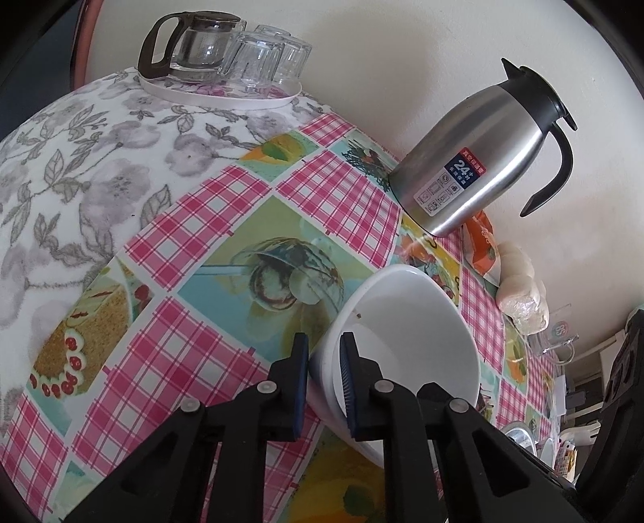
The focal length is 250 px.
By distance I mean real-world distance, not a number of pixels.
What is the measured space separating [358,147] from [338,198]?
13.9 cm

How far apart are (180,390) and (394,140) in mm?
449

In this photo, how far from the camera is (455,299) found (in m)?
0.27

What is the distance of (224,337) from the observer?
5.26 inches

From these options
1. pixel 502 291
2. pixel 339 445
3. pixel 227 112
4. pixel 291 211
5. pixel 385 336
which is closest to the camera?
pixel 339 445

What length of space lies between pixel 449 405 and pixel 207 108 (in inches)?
13.30

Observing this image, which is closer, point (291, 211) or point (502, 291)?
point (291, 211)

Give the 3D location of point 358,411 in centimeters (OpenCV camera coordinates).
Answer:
(1.2, 4.2, 6.8)

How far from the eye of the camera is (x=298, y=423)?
0.220 ft

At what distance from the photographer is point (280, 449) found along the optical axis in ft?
0.38

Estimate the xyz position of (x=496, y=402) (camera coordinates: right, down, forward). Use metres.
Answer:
(0.226, 0.162, 0.227)

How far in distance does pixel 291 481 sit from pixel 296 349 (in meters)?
0.09

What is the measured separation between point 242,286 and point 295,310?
0.04 meters

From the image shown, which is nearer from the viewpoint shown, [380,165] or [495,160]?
[495,160]

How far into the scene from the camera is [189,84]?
0.711 ft

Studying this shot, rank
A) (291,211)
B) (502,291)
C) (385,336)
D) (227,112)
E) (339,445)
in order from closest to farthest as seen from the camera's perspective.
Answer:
1. (339,445)
2. (385,336)
3. (291,211)
4. (227,112)
5. (502,291)

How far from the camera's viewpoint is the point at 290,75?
279 millimetres

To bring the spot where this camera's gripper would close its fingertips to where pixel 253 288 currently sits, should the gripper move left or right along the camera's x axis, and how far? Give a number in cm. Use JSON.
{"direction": "left", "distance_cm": 4.3}

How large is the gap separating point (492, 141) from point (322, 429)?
12.33 inches

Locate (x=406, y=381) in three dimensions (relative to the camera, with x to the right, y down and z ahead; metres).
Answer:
(0.064, 0.078, 0.165)

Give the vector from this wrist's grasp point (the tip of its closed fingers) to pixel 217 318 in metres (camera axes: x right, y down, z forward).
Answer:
(-0.061, -0.010, 0.005)

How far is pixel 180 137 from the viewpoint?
18.2 cm

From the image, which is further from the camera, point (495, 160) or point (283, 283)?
point (495, 160)

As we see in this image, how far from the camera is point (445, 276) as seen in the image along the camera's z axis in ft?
0.90

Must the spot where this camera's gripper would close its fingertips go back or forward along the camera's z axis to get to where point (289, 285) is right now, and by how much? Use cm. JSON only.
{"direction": "forward", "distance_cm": 4.0}

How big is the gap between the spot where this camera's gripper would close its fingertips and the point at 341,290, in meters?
0.07

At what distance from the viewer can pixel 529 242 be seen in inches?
14.99
